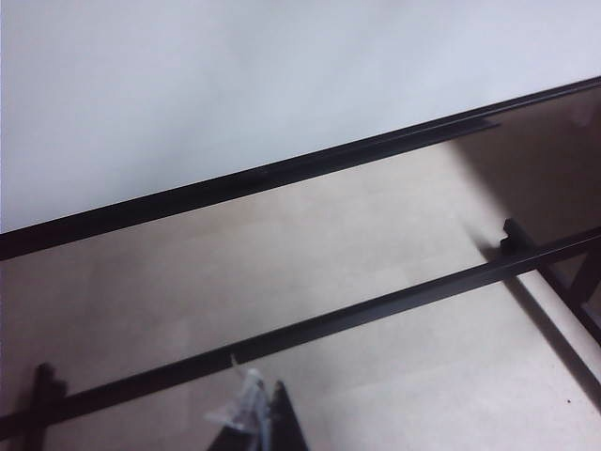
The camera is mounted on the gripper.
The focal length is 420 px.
- How much distance separates the camera from the black stand crossbar at (x=329, y=324)?
- 726 mm
- How far back from the lens is the pale floor at (x=376, y=236)?
- 1334 mm
- How far from the camera would you say the whiteboard at (x=189, y=85) is?
- 399 mm
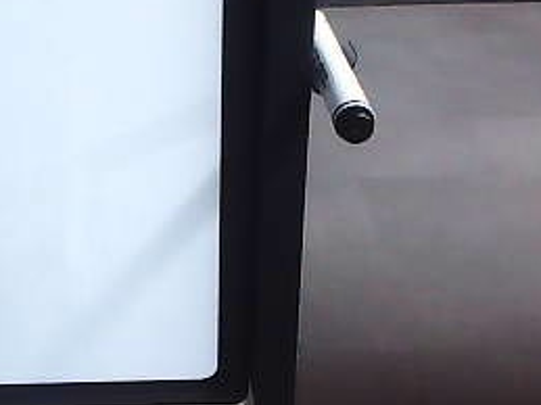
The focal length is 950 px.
- How much distance separates the camera from the post at (x=274, y=72)?
- 406 mm
- How far back from the lens is the spot at pixel (x=176, y=253)?
- 467 mm
- How far from the camera would you say the spot at pixel (x=138, y=383) is?
- 505 mm
